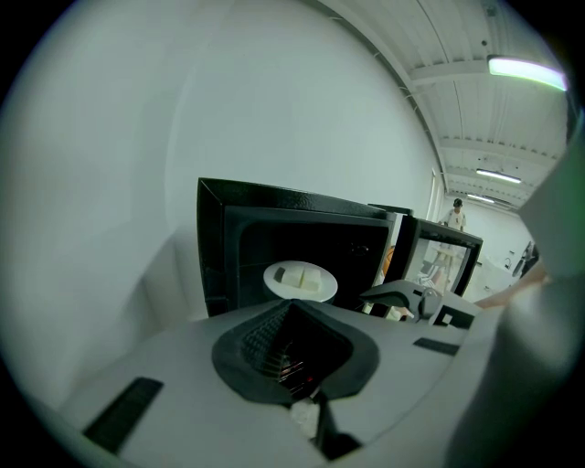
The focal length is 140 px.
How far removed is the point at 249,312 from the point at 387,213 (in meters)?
0.294

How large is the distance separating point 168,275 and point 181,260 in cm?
9.6

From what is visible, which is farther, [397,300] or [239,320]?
[397,300]

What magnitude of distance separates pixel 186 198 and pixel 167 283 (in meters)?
0.377

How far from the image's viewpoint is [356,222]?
0.197m

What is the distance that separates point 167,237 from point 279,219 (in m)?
0.554

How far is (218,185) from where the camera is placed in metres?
0.095

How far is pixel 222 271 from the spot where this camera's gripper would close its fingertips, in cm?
7.3

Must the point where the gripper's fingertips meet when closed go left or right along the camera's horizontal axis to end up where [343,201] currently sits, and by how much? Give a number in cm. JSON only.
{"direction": "right", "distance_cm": 5.7}

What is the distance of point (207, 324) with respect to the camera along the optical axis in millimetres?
63

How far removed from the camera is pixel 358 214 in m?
0.195

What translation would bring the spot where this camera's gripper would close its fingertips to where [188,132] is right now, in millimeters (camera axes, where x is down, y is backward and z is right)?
(-424, -252, -385)

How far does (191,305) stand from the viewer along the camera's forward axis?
0.536 meters

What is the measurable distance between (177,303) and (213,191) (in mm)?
719

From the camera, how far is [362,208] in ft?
0.644

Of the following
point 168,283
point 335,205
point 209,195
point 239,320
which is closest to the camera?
point 239,320

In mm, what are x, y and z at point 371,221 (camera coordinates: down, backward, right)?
(-22, -222, 138)

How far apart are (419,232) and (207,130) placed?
716 mm

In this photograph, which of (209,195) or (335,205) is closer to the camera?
(209,195)

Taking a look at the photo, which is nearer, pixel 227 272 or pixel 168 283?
pixel 227 272

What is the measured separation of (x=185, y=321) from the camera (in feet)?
1.721

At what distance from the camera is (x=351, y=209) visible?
18.3 cm

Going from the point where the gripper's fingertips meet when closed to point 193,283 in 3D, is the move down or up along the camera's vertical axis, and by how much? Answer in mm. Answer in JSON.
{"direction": "down", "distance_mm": 171}

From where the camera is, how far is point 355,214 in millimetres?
190

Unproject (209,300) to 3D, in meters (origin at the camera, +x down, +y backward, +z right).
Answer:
(0.063, -0.112, -0.079)

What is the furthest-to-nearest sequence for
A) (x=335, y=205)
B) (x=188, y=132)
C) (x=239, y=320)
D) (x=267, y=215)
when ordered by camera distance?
(x=188, y=132) → (x=335, y=205) → (x=267, y=215) → (x=239, y=320)

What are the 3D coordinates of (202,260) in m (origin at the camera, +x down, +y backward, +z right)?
(0.023, -0.103, -0.075)
